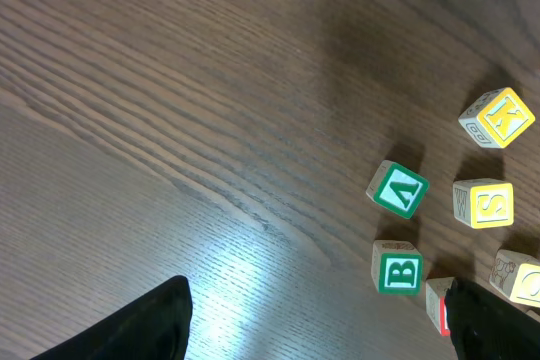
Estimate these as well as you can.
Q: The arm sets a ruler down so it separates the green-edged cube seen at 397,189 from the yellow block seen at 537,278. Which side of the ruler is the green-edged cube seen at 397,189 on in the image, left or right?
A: Left.
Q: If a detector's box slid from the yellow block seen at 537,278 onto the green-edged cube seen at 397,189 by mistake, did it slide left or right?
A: Left.
